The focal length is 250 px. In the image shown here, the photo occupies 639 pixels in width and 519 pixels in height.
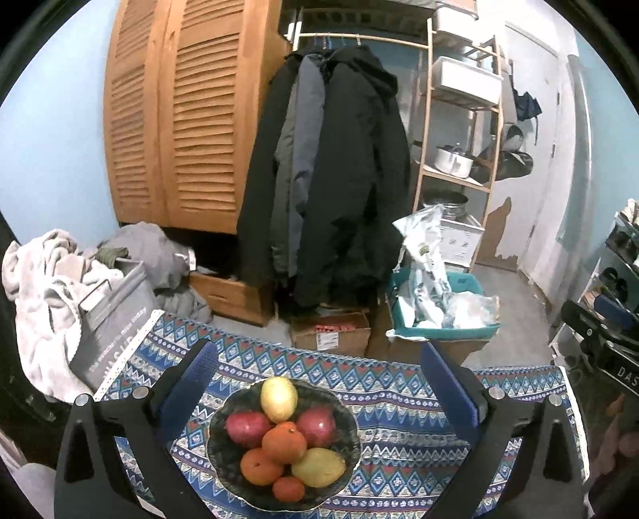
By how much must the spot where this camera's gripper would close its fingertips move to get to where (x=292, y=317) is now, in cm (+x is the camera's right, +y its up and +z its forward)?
(-9.4, -14.7, 78.4)

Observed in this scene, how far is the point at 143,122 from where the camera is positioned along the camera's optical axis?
59.0 cm

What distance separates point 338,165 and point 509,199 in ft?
5.154

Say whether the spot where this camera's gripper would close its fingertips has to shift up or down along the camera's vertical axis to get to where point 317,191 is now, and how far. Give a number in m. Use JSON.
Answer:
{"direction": "up", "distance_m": 0.218}

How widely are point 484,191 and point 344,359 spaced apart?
747 mm

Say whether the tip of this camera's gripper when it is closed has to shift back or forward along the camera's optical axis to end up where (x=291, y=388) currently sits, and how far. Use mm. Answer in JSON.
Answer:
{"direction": "forward", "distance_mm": 232}

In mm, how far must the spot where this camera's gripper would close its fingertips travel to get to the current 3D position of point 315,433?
275

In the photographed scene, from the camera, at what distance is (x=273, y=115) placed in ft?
1.806

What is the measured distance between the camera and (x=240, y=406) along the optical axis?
370mm

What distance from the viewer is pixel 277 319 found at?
105.0 centimetres

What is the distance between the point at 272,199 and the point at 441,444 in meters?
0.680

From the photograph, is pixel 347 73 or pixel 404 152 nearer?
pixel 347 73

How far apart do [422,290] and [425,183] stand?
21.87 inches

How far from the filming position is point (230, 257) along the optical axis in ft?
3.300

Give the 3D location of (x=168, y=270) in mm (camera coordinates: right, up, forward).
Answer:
(-507, -6, 722)

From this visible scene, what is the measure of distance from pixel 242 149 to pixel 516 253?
2059 mm

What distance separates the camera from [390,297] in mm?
715

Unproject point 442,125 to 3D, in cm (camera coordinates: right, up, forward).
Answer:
(54.9, 63.1, 84.0)

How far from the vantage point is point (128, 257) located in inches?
23.35

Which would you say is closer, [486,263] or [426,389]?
[426,389]

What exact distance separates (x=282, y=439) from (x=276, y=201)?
529mm

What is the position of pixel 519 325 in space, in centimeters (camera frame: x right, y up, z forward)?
(121.1, -34.0, 107.5)

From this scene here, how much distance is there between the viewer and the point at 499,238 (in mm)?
1496

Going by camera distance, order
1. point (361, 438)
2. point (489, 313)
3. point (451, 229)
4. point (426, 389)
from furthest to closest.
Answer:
point (451, 229) > point (489, 313) > point (426, 389) > point (361, 438)

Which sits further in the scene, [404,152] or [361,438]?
[404,152]

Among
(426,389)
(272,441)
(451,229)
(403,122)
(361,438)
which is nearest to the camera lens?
(272,441)

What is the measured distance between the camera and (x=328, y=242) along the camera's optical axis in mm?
601
